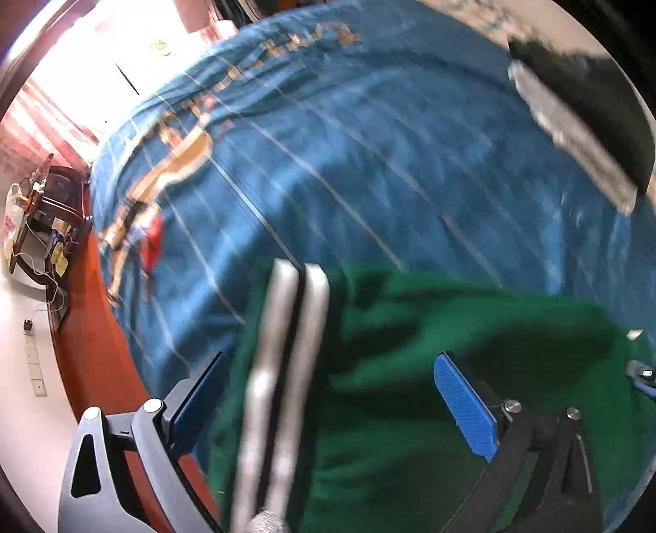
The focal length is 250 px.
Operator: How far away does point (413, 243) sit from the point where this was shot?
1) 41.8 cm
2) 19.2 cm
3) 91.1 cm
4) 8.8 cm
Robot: 2)
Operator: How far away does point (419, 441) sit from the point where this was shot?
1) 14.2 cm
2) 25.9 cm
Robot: 1)
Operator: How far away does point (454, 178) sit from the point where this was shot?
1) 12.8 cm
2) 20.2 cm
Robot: 2)
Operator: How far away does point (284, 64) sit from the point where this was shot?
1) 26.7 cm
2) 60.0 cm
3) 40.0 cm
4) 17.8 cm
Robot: 1)
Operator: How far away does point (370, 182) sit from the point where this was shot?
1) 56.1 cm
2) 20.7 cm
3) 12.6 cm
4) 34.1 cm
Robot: 2)
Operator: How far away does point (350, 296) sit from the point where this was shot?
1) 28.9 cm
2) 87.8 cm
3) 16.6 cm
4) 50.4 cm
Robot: 3)
